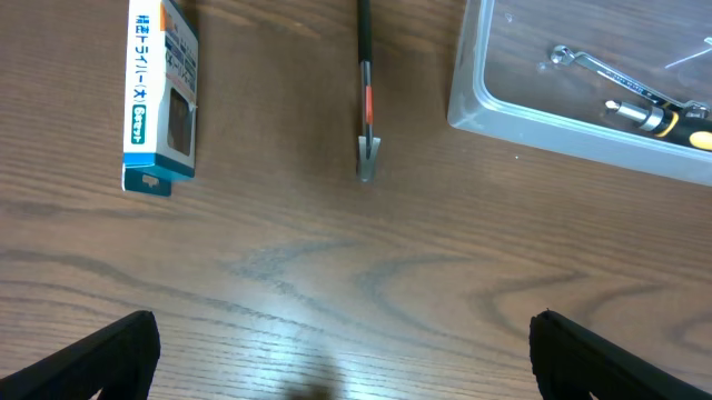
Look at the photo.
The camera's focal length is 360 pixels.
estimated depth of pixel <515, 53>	35cm
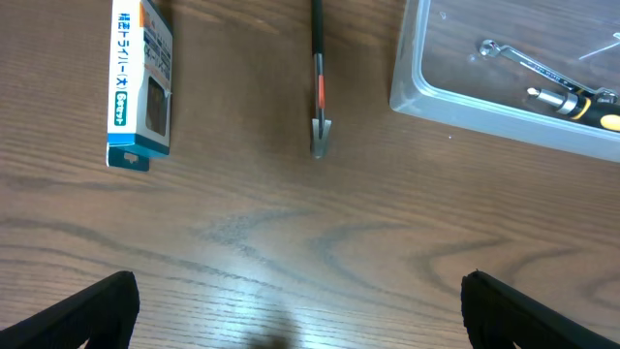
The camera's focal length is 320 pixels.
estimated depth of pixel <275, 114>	33cm
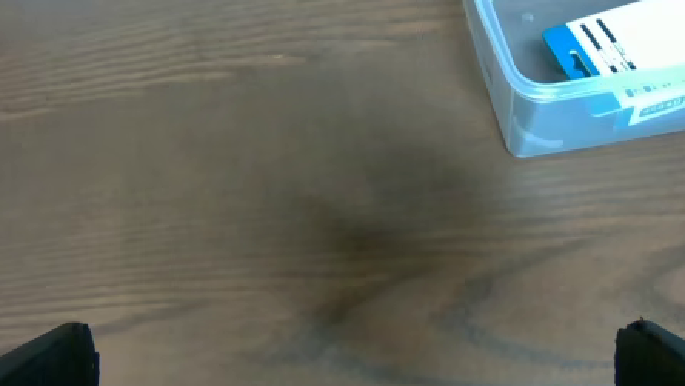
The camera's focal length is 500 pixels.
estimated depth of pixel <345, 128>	37cm
